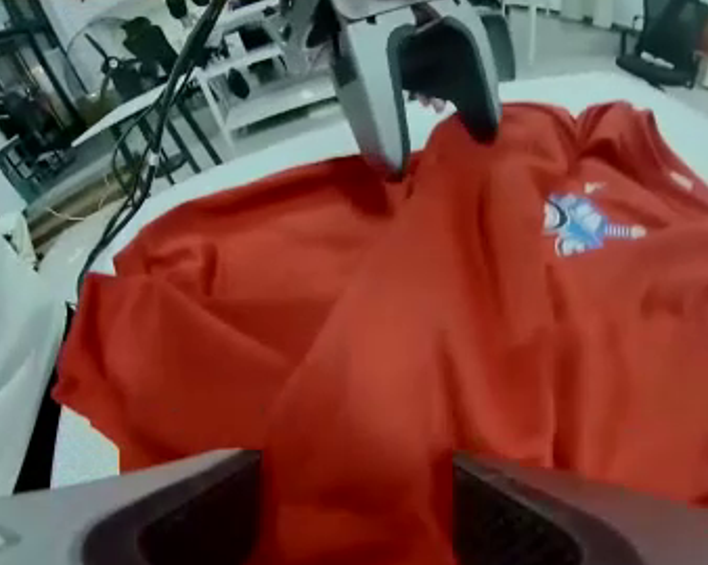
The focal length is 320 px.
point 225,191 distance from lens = 248mm
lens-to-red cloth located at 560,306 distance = 147mm
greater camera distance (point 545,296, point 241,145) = point 241,145
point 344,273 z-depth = 194mm
